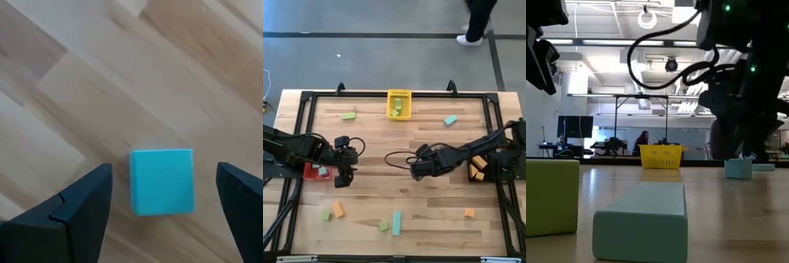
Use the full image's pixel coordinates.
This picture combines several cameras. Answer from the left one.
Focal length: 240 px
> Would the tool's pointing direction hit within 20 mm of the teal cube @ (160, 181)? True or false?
True.
